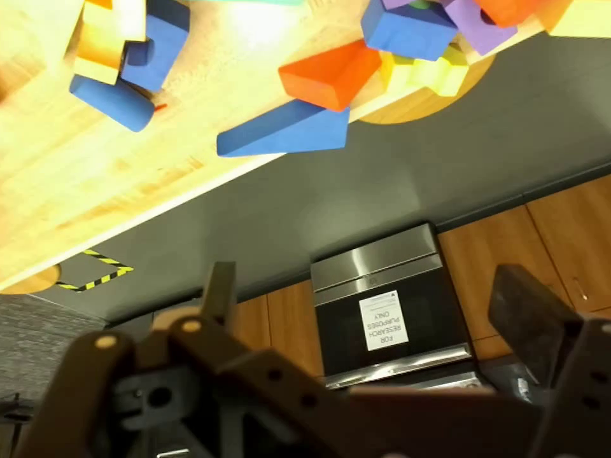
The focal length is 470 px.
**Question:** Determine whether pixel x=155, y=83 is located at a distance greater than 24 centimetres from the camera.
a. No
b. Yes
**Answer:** b

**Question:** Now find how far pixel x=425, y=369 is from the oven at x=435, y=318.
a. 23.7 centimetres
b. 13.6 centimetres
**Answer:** a

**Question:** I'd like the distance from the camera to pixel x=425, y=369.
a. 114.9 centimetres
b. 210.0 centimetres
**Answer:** b

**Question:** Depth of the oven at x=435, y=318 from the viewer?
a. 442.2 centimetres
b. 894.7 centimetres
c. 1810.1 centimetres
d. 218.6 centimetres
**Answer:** d

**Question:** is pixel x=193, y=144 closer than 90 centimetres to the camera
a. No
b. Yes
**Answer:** b

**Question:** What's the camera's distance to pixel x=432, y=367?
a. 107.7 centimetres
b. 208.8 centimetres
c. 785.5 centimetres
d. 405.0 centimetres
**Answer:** b

